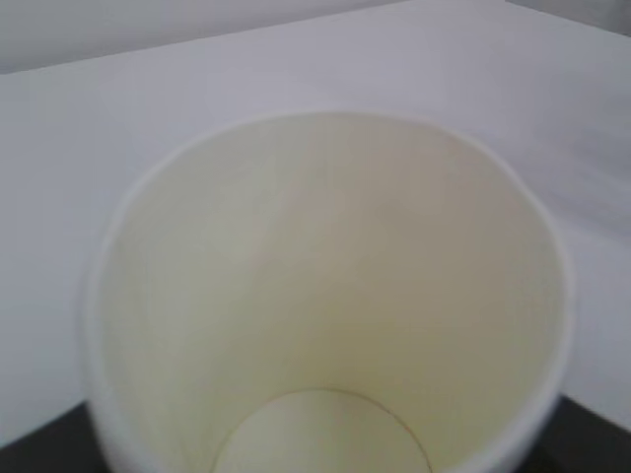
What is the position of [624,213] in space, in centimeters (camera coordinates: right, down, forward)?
(16.7, -0.4, 26.5)

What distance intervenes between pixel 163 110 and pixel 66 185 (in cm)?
9.3

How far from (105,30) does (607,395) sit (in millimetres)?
395

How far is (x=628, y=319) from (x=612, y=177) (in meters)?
0.127

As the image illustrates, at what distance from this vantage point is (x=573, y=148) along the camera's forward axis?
323 millimetres

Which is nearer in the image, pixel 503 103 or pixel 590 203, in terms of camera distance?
pixel 590 203

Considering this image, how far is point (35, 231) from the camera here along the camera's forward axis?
0.216m

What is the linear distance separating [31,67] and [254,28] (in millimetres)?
204

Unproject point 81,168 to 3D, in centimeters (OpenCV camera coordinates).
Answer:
(-12.3, -2.8, 25.7)

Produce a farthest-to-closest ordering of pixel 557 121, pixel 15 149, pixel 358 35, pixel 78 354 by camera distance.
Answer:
pixel 358 35
pixel 557 121
pixel 15 149
pixel 78 354

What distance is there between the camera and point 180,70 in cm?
36.7

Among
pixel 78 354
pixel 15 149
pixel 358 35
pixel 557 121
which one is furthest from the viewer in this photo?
pixel 358 35

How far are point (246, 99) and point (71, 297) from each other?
19.5cm

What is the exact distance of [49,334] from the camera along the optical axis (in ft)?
0.575

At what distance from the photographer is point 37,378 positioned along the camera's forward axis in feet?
0.530

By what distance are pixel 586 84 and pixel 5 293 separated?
451 millimetres

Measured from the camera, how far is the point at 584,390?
171 millimetres

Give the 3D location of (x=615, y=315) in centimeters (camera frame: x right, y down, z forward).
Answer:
(12.4, 3.9, 20.2)

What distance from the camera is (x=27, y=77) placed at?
335 mm

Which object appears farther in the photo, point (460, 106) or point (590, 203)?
point (460, 106)

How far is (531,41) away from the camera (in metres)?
0.509

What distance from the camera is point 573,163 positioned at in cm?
30.5

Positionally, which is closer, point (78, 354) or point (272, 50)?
point (78, 354)
